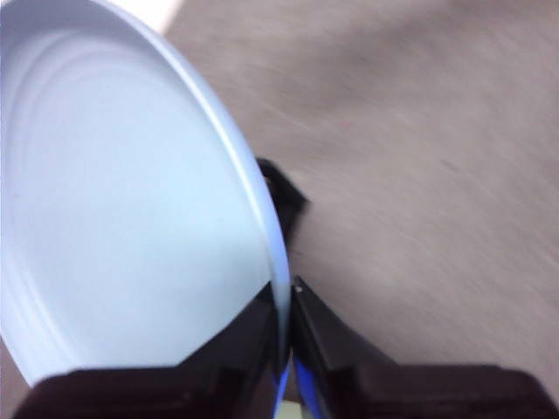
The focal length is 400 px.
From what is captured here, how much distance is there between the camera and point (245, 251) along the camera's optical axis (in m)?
0.136

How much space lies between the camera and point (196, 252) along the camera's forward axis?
0.497 feet

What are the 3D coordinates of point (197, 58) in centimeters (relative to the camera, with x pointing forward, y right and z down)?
(71.7, -15.9, -27.4)

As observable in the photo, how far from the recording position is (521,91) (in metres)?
0.355

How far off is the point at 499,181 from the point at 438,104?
10.9 cm

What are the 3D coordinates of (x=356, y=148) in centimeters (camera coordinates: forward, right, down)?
(42.1, 7.5, -6.5)

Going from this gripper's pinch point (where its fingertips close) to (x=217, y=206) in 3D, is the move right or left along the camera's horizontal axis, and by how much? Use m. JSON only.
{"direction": "left", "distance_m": 0.025}

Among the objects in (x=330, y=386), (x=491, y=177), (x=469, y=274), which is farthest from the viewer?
(x=491, y=177)

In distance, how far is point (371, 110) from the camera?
43.8cm

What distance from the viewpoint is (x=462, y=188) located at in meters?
0.339

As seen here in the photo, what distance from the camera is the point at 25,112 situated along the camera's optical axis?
179mm

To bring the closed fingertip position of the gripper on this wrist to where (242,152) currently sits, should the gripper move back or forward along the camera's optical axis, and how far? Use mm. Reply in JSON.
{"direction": "back", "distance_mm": 19}

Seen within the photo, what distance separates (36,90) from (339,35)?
17.44 inches

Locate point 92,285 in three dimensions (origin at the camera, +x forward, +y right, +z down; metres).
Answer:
(0.190, -0.093, 0.036)

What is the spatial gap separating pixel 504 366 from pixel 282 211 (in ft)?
0.748

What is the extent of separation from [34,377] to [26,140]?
0.385 ft

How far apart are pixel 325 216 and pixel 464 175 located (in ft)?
0.433

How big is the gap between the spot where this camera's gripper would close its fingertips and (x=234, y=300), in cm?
2.9

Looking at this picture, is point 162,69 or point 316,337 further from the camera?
point 162,69

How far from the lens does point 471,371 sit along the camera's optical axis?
0.057 m

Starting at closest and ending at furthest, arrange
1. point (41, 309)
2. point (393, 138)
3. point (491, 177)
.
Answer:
point (41, 309), point (491, 177), point (393, 138)

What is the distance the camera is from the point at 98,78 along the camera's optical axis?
153mm

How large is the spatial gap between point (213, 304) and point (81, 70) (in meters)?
0.104

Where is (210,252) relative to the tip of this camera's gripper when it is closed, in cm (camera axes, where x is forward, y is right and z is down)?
(2.4, -2.9, -1.4)

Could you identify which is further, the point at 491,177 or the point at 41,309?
the point at 491,177

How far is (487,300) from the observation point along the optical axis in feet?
0.951

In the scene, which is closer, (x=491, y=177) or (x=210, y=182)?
(x=210, y=182)
